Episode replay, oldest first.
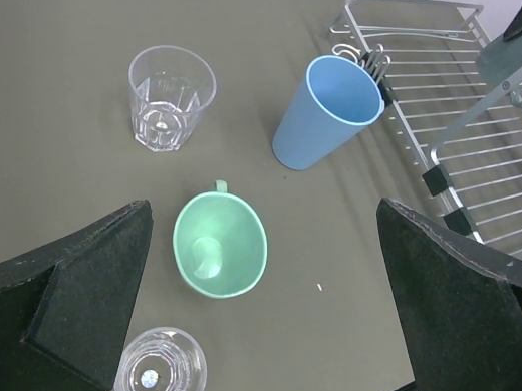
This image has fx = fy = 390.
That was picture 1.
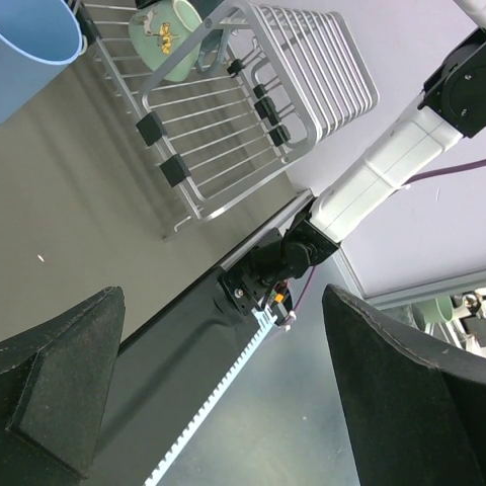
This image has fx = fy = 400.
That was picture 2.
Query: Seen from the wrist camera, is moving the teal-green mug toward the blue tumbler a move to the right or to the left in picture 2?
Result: Left
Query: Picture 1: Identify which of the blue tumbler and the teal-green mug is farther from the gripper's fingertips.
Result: The blue tumbler
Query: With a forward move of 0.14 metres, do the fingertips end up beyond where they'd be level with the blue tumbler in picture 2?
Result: No
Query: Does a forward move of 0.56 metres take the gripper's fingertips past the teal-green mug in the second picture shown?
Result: Yes
